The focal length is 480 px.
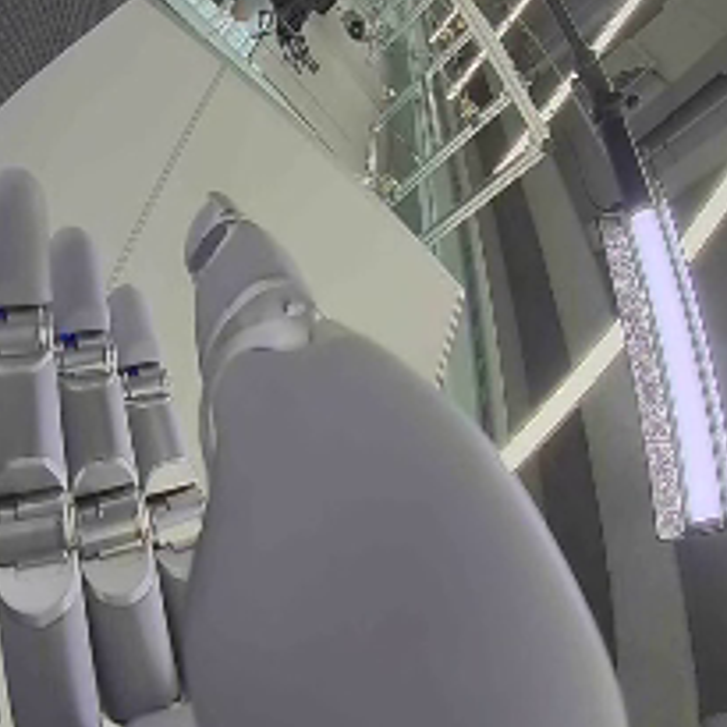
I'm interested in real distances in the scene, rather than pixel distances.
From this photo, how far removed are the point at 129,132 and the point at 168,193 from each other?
185 millimetres

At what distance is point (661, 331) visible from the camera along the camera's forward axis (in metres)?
0.62

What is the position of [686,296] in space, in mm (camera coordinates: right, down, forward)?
(452, -80, 604)

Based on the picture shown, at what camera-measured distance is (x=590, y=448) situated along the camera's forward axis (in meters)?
2.49

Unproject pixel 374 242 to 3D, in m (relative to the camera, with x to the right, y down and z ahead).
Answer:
(0.036, -0.290, 1.448)

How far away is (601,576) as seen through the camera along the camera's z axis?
2.17 meters

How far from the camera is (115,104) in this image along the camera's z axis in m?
1.14

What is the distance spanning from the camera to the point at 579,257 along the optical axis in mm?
2858

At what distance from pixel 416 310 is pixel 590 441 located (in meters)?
1.50

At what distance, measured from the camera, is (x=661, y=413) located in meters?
0.60

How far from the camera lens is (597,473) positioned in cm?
240.2

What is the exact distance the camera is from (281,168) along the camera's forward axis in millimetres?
1336

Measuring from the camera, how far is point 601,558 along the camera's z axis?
220.6 cm

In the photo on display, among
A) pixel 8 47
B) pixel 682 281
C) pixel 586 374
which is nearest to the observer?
pixel 8 47

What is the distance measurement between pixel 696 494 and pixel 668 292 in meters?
0.22

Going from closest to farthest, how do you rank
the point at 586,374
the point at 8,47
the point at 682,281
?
1. the point at 8,47
2. the point at 682,281
3. the point at 586,374

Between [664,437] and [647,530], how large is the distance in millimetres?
1841

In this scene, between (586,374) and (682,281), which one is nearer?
(682,281)

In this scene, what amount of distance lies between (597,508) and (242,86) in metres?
2.23

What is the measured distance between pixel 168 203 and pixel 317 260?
0.46 metres

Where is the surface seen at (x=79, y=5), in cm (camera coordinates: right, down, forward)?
(-29.7, -33.2, 42.2)
